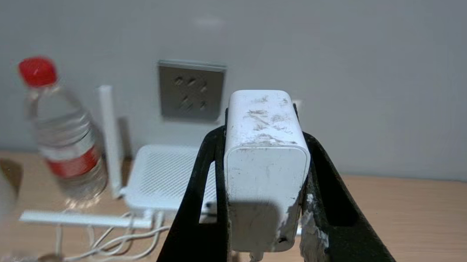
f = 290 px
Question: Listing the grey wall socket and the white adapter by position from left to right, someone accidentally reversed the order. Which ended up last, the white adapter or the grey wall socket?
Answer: the grey wall socket

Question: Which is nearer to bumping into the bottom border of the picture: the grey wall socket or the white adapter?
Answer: the white adapter

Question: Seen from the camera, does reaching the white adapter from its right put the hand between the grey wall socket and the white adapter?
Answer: no

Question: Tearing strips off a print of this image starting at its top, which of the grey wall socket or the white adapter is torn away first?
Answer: the grey wall socket

